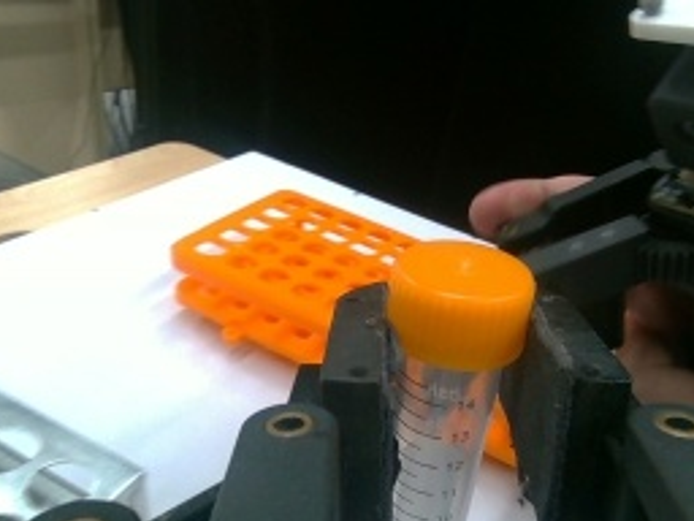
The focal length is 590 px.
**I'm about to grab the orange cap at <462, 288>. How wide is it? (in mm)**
22 mm

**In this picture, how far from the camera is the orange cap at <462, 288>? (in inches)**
3.6 in

